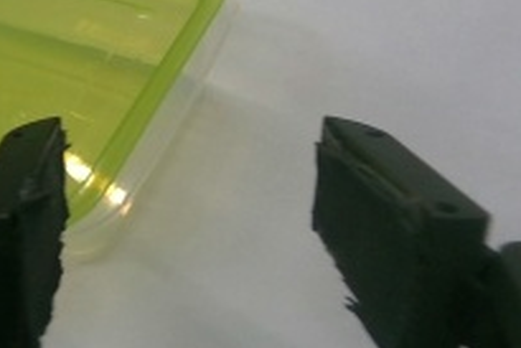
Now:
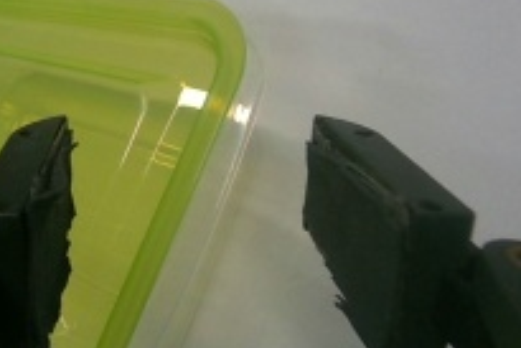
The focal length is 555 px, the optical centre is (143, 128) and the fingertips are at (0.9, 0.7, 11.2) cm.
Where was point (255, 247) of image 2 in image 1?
[192, 166]
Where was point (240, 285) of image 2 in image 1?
[176, 194]
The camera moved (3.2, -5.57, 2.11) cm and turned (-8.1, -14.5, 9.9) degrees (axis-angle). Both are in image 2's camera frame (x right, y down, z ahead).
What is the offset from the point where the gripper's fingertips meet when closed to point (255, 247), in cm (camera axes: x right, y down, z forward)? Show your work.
Same point in image 1: (192, 166)
Lens distortion: small
With the camera's turn undone = (192, 166) rotated by (8.1, 14.5, -9.9) degrees = (339, 65)
Shift in y = 65 - 247 = -182 px
Pixels from centre = 65 - 128 = -63 px
Depth = (focal length × move down - pixels from centre × move ahead) / shift = (555 × (-5.57) - (-63) × 2.11) / (-182) = (-3091.35 - (-132.93)) / (-182) = -2958.42 / (-182) = 16.3 cm
Right of the camera = (x - centre x) × depth / focal length = (255 - 143) × 16.3 / 555 = 3.3 cm
Down from the camera = (y - centre y) × depth / focal length = (247 - 128) × 16.3 / 555 = 3.5 cm
Offset = (right, down, depth) - fingertips = (3.3, 3.5, 16.3) - (0.9, 0.7, 11.2) = (2.4, 2.8, 5.1) cm
If I closed now, would that point be between the fingertips? no
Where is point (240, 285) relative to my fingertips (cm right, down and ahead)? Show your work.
Same point in image 1: (176, 194)
Lens distortion: small
With the camera's turn undone = (176, 194) rotated by (8.1, 14.5, -9.9) degrees = (326, 97)
Shift in y = 97 - 285 = -188 px
Pixels from centre = 97 - 128 = -31 px
Depth = (focal length × move down - pixels from centre × move ahead) / shift = (555 × (-5.57) - (-31) × 2.11) / (-188) = (-3091.35 - (-65.41)) / (-188) = -3025.94 / (-188) = 16.1 cm
Right of the camera = (x - centre x) × depth / focal length = (240 - 143) × 16.1 / 555 = 2.8 cm
Down from the camera = (y - centre y) × depth / focal length = (285 - 128) × 16.1 / 555 = 4.6 cm
Offset = (right, down, depth) - fingertips = (2.8, 4.6, 16.1) - (0.9, 0.7, 11.2) = (1.9, 3.9, 4.9) cm
If I closed now, would that point be between the fingertips? no
